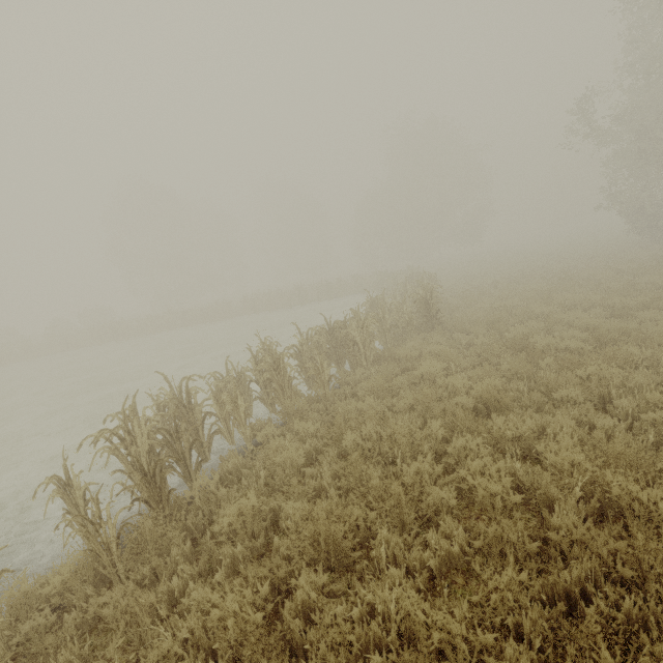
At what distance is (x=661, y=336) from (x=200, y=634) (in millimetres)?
9758

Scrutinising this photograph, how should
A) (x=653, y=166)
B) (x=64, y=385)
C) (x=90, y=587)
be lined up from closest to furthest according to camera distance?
1. (x=90, y=587)
2. (x=64, y=385)
3. (x=653, y=166)

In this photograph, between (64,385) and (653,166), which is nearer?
(64,385)

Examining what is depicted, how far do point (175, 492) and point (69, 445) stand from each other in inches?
246

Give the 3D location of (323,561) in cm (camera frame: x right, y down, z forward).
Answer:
(-9, 259, 372)

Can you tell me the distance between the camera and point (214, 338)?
76.3 ft

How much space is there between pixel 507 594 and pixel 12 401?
2176cm

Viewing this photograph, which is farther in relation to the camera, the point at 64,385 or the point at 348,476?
the point at 64,385

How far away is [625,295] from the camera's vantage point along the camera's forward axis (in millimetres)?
11312

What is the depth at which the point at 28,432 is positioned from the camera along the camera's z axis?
11688 mm

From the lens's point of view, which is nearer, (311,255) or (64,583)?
(64,583)

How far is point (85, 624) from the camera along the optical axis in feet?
12.0

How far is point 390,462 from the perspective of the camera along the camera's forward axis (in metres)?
5.43

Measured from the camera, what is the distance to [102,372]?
19109mm

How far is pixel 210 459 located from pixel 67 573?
119 inches

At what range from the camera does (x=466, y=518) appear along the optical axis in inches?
166

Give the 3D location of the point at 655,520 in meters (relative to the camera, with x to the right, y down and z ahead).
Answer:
(3.20, 1.87, 3.27)

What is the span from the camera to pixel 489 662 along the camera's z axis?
2531mm

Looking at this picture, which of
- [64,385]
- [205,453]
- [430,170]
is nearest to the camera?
[205,453]

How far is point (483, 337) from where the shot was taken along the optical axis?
9.45 meters
